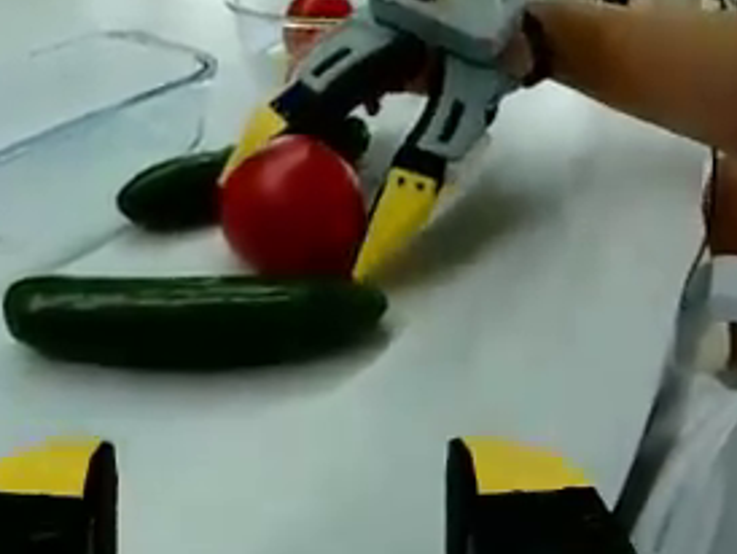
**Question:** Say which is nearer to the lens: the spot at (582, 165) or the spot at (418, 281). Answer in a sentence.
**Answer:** Of the spot at (582, 165) and the spot at (418, 281), the camera is closer to the spot at (418, 281).

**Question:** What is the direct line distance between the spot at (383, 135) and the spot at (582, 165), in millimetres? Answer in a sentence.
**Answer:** The distance separating the spot at (383, 135) and the spot at (582, 165) is roughly 144 millimeters.

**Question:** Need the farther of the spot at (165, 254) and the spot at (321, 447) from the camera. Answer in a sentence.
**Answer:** Comparing how far the spot at (165, 254) and the spot at (321, 447) are from the camera, the farther is the spot at (165, 254).

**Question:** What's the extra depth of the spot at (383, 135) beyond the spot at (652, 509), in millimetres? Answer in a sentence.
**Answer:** The spot at (383, 135) is farther from the camera than the spot at (652, 509) by 140 millimeters.

